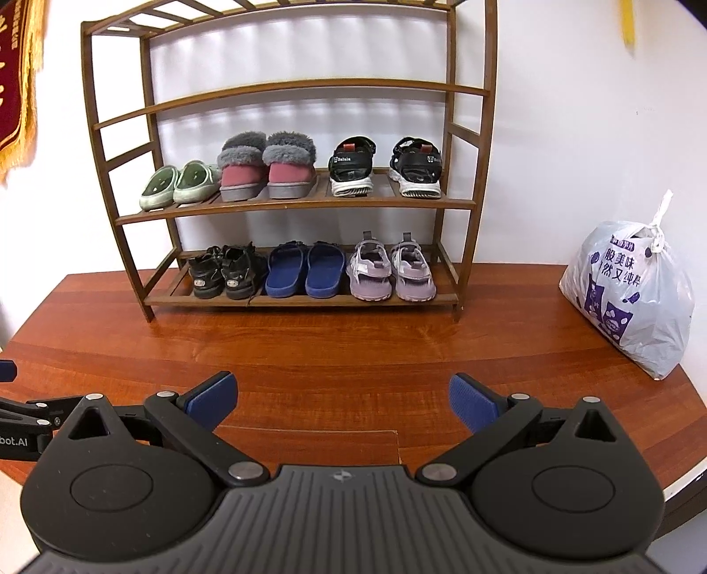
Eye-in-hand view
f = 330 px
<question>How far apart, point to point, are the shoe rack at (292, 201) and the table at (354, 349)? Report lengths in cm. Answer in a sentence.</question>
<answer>It comes to 28.4 cm.</answer>
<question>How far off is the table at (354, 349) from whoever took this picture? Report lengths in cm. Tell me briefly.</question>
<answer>60.2 cm, roughly.</answer>
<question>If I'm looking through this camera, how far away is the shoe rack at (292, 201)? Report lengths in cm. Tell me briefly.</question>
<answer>Roughly 52.2 cm.</answer>
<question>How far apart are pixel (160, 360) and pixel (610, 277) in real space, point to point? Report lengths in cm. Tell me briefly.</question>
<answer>90.9 cm or so.</answer>
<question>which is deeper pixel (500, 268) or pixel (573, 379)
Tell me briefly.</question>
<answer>Looks like pixel (500, 268).</answer>
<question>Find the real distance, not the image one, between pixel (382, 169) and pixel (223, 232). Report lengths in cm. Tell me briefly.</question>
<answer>42.6 cm or so.</answer>
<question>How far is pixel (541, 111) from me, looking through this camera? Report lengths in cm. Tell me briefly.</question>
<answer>Maybe 60.0 cm.</answer>
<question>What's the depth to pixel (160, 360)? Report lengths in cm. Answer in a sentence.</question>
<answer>The depth is 57.5 cm.</answer>
